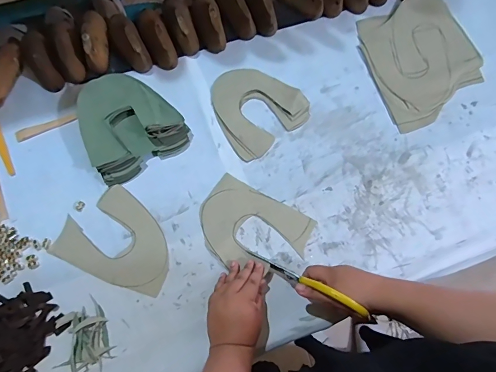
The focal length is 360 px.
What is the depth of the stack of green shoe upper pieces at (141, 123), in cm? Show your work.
Edge pixels: (89, 81), (139, 172)
Actual size ≈ 18.5 cm
Size in pixels = √((139 - 89)² + (172 - 81)²) = 104 px
Depth = focal length × actual size / size in pixels = 360 × 18.5 / 104 = 64.0 cm
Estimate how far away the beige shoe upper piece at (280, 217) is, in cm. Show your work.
Edge pixels: (203, 202), (302, 255)
Actual size ≈ 19.5 cm
Size in pixels = √((302 - 203)² + (255 - 202)²) = 112 px
Depth = focal length × actual size / size in pixels = 360 × 19.5 / 112 = 62.7 cm
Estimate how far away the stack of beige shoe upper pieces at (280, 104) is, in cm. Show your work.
Edge pixels: (218, 77), (272, 145)
Actual size ≈ 16.4 cm
Size in pixels = √((272 - 218)² + (145 - 77)²) = 87 px
Depth = focal length × actual size / size in pixels = 360 × 16.4 / 87 = 67.9 cm
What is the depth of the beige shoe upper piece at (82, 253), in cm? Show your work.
Edge pixels: (66, 219), (168, 270)
Actual size ≈ 19.3 cm
Size in pixels = √((168 - 66)² + (270 - 219)²) = 114 px
Depth = focal length × actual size / size in pixels = 360 × 19.3 / 114 = 60.9 cm
